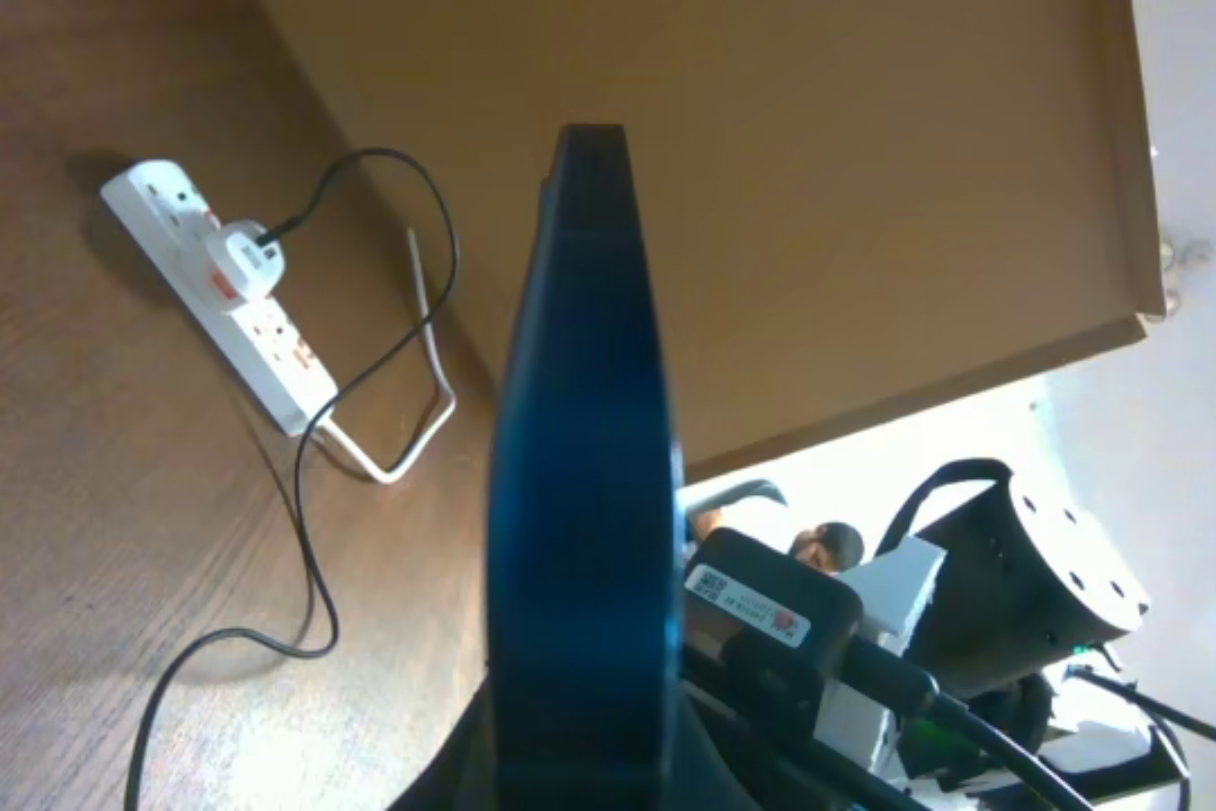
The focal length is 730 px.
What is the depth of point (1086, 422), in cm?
259.0
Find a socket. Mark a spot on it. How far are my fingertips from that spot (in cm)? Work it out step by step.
Where the fingertips would meet: at (591, 666), depth ≈ 9.5 cm
Socket: at (154, 199), depth ≈ 46.8 cm
Ahead = object depth − fingertip depth = 46.8 − 9.5 = 37.3 cm
Right of the fingertips ≈ -28.6 cm
Down from the fingertips ≈ -16.8 cm
Straight-line distance = √(ahead² + right² + down²) = √(37.3² + (-28.6)² + (-16.8)²) = 49.9 cm
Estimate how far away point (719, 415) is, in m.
0.976
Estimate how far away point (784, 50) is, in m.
0.754
